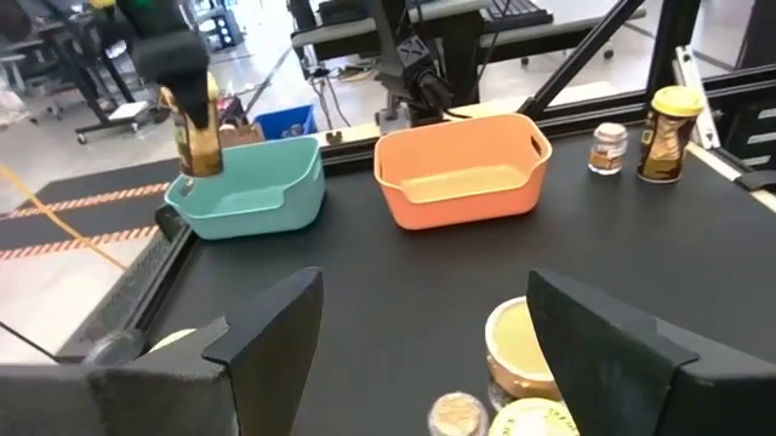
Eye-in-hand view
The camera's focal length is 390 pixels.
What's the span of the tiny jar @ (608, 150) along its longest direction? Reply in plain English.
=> Somewhere around 2.6 inches.
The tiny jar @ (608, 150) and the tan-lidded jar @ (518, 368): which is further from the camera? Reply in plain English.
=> My answer is the tiny jar.
